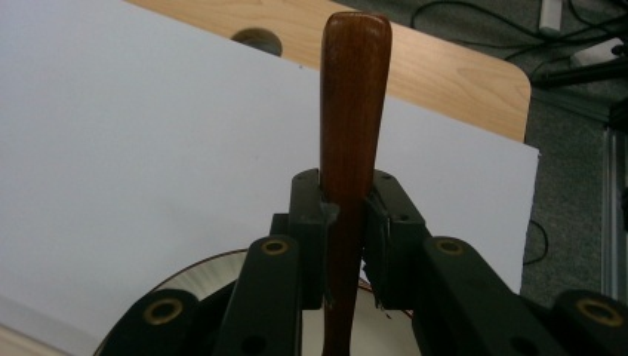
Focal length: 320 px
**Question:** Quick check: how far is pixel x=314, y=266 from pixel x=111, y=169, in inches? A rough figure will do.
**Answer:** 8 inches

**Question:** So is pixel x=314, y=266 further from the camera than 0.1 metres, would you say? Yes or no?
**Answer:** No

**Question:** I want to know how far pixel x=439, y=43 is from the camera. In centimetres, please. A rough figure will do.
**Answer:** 30 centimetres

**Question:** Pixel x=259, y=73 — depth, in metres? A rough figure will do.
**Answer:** 0.25 metres

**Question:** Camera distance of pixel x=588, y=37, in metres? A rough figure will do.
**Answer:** 1.06 metres

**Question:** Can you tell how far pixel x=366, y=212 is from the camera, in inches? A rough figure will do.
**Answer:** 4 inches

